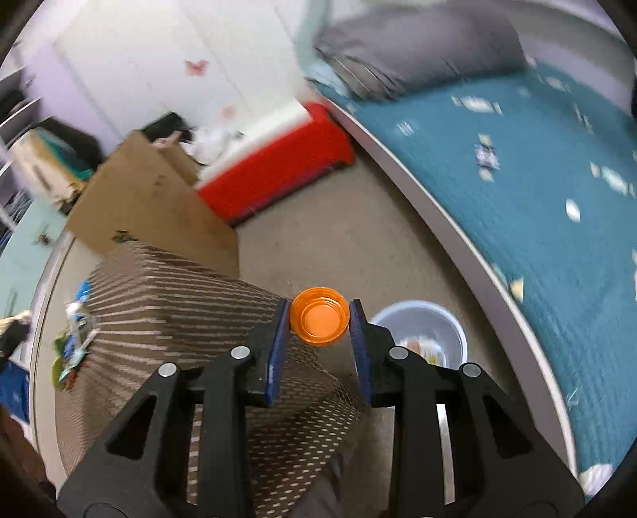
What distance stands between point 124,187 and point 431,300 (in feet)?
3.76

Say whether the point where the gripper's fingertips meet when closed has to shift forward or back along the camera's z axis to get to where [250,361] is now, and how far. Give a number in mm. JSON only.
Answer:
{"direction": "back", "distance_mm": 55}

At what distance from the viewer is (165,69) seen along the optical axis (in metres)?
0.88

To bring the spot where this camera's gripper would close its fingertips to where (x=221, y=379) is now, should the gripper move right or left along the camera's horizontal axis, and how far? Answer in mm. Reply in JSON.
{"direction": "left", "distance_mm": 31}

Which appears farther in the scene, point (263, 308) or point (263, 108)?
point (263, 108)

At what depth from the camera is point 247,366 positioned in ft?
0.24

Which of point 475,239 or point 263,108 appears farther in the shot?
point 263,108

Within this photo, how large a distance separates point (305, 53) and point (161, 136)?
884 millimetres

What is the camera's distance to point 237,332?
0.783 ft

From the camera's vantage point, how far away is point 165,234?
85.6 cm

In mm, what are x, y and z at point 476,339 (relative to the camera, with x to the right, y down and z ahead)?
(495, 294, 620)

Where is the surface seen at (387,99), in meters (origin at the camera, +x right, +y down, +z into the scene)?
(0.241, -0.518, 0.737)

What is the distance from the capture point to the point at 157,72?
0.87 m

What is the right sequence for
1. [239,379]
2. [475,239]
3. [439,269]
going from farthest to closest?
[439,269] > [475,239] > [239,379]

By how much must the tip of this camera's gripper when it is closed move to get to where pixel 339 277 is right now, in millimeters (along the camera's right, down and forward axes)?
(77, 87, 841)

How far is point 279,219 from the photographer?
1302mm

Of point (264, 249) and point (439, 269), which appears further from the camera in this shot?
point (264, 249)

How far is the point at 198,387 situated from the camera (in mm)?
62

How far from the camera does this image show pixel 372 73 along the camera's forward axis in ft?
2.17

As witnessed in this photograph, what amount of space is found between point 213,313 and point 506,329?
48.4cm

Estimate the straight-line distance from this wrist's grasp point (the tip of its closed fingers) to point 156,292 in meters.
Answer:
0.16

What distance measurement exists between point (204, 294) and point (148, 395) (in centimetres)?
19.8

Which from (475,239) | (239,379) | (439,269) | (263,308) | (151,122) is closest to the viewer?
(239,379)

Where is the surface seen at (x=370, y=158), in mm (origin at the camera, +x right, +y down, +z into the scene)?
(282, -485, 1287)

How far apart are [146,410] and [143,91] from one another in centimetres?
158.3

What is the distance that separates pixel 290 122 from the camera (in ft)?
3.50

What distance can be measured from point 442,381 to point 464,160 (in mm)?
572
